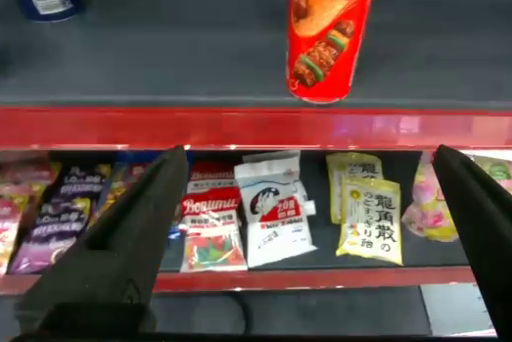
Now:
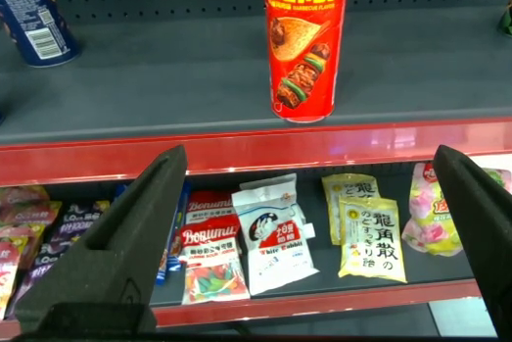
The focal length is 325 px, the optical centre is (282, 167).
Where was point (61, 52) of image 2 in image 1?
[62, 7]
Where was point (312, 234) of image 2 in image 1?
[313, 211]
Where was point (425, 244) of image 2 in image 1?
[424, 229]
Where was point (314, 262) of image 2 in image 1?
[313, 239]
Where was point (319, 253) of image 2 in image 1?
[318, 230]
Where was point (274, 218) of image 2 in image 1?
[276, 193]
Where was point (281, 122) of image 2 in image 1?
[294, 100]
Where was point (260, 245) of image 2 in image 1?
[261, 219]
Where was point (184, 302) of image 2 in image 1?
[182, 269]
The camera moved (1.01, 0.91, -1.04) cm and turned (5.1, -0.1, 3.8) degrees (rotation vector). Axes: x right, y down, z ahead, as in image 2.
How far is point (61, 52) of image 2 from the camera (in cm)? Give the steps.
Match in image 1: (62, 7)
Lens distortion: small
Corrected for the turn = (62, 7) rotated by (-5.1, 0.1, -3.8) degrees = (62, 56)
Shift in y = 56 - 52 = 4 px, too small to triangulate
Depth by eye ≈ 42.4 cm
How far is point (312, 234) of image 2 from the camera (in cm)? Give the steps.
Match in image 1: (313, 211)
Lens distortion: small
Corrected for the turn = (313, 211) rotated by (-5.1, 0.1, -3.8) degrees = (318, 239)
Shift in x = 318 - 312 = 6 px, too small to triangulate
Depth by eye ≈ 69.2 cm
